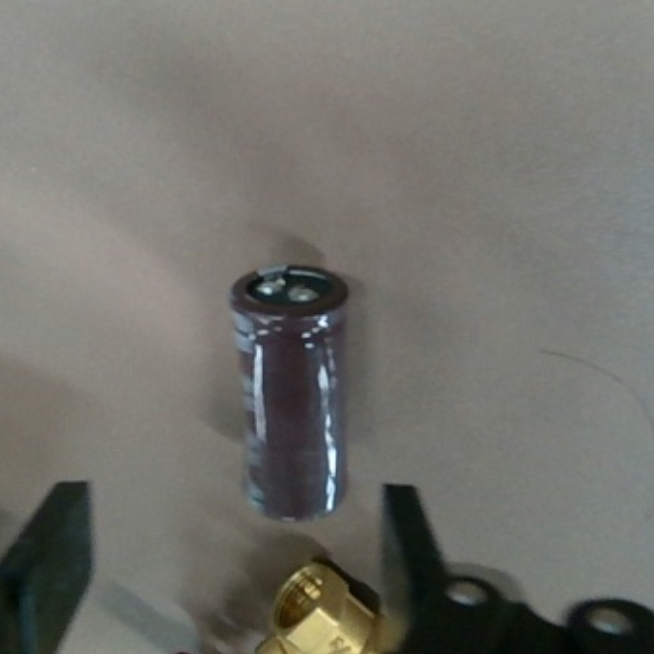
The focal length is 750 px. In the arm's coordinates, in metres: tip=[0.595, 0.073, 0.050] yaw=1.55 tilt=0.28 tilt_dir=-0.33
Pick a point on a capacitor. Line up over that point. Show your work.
Capacitor: pixel (292, 394)
Going straight down, the gripper lands at: (249, 463)
Error right in the picture ~ 0.011 m
Error up in the picture ~ 0.021 m
Picture right, in the arm's axes = (cos(yaw), sin(yaw)) = (cos(1.55), sin(1.55)) = (0.021, 1.000)
Picture up, in the arm's axes = (-sin(yaw), cos(yaw)) = (-1.000, 0.021)
Move = error right * picture right + error up * picture up = 0.011 * (0.021, 1.000) + 0.021 * (-1.000, 0.021) = (-0.021, 0.011) m
Target = tip + move = (0.595, 0.073) + (-0.021, 0.011) = (0.574, 0.084) m
Distance to move = sqrt((-0.021)**2 + 0.011**2) = 0.024 m
Lined up to begin with (within 0.02 m)? 0.024 >= 0.02, so no
